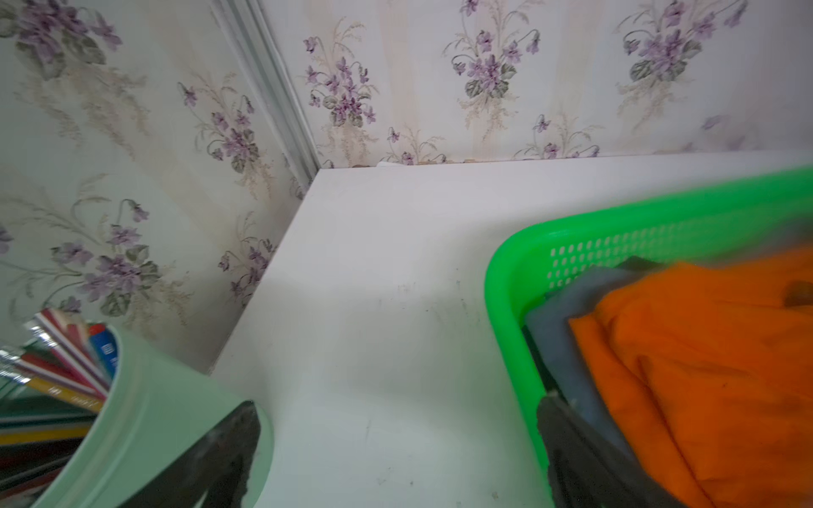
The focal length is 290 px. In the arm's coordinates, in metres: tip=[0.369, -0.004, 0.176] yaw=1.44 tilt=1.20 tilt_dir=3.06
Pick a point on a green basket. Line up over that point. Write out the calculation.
Green basket: pixel (698, 223)
Spot straight below the gripper: (431, 473)
Gap right in the picture ≈ 0.228 m
Gap up in the picture ≈ 0.140 m
Picture right, in the arm's axes = (cos(yaw), sin(yaw)) = (cos(1.44), sin(1.44)) = (0.130, 0.991)
Picture up, in the arm's axes = (-sin(yaw), cos(yaw)) = (-0.991, 0.130)
Move = gap right × picture right + gap up × picture up = 0.228 × (0.130, 0.991) + 0.140 × (-0.991, 0.130) = (-0.109, 0.244) m
Goal = tip + move = (0.369, -0.004) + (-0.109, 0.244) = (0.260, 0.240) m
Distance to move = √((-0.109)² + 0.244²) = 0.267 m
Lined up before moving (within 0.02 m)? 0.267 ≥ 0.02, so no
